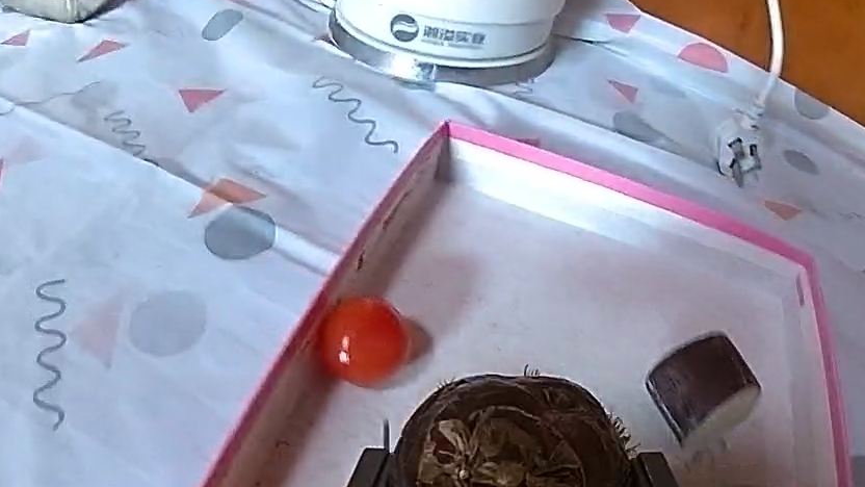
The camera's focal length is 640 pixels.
To pan the camera from the brown hairy taro toward the red tomato at 366,339, which way should it not turn, left or right? Answer: Right
Would 'it's to the left of the red tomato at 366,339' be a correct hint for locating the brown hairy taro in this photo? Answer: No
Stretching a string straight from the camera to each, which of the brown hairy taro or the red tomato at 366,339 needs less string? Answer: The brown hairy taro
Would tapping the pink-rimmed white tray at 808,302 from the left move it closer to the middle of the image? Answer: No
In standard image coordinates, where y grows downward, which of the brown hairy taro or the red tomato at 366,339 has the larger y value? Answer: The brown hairy taro
